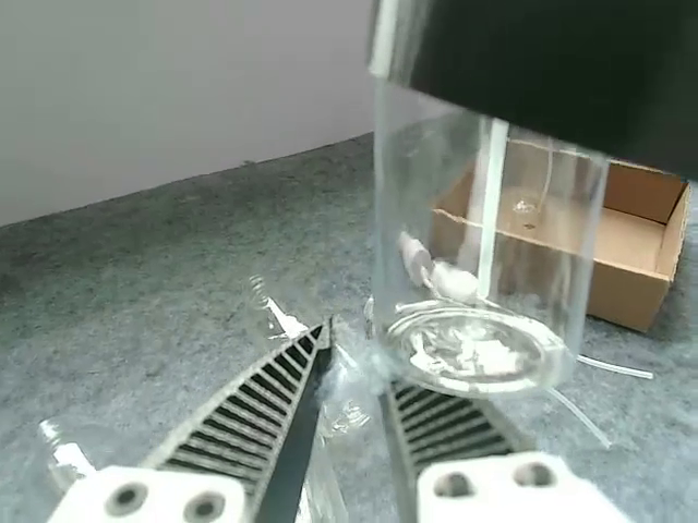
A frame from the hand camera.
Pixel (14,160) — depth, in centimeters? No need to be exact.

39

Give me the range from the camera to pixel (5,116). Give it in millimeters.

376

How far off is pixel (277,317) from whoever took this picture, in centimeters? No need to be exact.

34

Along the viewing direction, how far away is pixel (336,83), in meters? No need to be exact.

0.52

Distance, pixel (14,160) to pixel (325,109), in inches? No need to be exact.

11

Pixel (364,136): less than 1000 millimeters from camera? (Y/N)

Y.

